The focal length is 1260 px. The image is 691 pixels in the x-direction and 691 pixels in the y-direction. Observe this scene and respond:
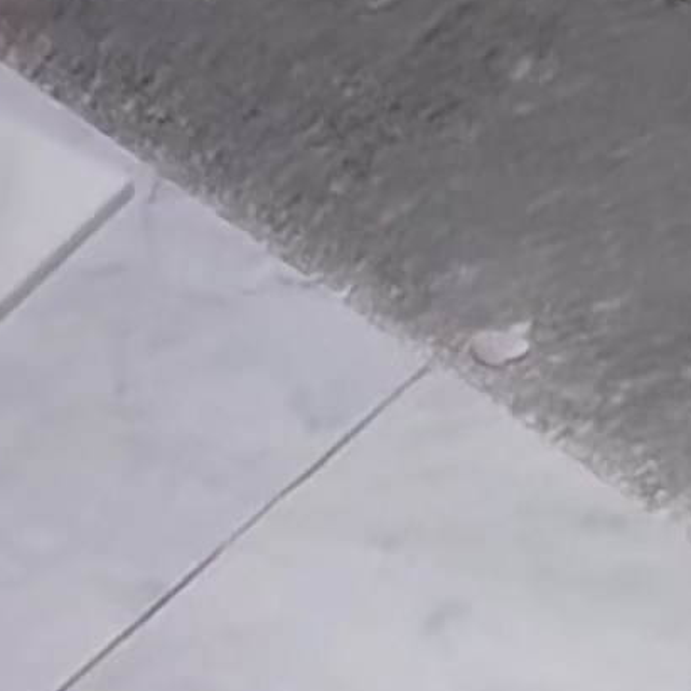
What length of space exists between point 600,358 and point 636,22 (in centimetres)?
21.5

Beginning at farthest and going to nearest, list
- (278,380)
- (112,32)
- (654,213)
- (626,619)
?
(112,32) → (654,213) → (278,380) → (626,619)

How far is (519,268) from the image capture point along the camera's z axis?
0.571 metres

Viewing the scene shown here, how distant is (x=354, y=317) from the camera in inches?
21.52

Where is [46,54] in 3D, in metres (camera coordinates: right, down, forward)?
(-0.159, -0.154, 0.669)

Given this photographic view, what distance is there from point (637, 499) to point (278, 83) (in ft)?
0.946

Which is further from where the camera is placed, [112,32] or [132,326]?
[112,32]

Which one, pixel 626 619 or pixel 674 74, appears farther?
pixel 674 74

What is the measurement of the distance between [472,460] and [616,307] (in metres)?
0.108

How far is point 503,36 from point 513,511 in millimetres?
290

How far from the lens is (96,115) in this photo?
63.2cm

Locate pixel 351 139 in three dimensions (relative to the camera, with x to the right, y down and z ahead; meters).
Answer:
(0.002, -0.099, 0.625)

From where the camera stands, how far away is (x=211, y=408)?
50.8 centimetres

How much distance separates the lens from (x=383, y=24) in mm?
681

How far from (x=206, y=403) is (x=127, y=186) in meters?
0.132

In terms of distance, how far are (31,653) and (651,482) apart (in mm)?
244

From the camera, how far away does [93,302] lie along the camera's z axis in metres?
0.542

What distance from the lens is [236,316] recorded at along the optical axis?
54.2 centimetres

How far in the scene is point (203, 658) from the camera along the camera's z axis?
44.0cm

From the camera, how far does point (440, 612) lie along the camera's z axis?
17.79 inches

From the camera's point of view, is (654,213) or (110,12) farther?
(110,12)

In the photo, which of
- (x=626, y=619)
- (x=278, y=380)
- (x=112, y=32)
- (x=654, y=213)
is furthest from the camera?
(x=112, y=32)

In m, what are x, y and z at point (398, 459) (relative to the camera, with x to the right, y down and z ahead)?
(0.020, 0.045, 0.495)
